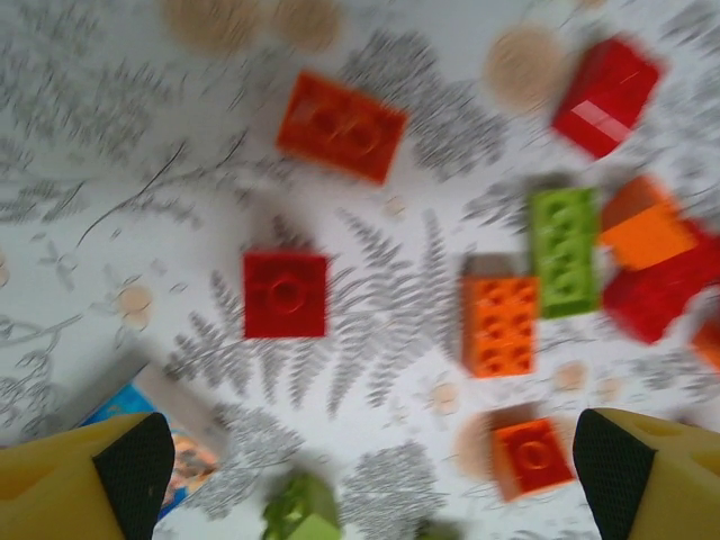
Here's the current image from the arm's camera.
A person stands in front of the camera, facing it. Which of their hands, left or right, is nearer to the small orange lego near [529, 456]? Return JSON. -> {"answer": "left"}
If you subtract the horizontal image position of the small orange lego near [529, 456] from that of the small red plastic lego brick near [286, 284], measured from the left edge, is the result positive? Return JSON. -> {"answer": "no"}
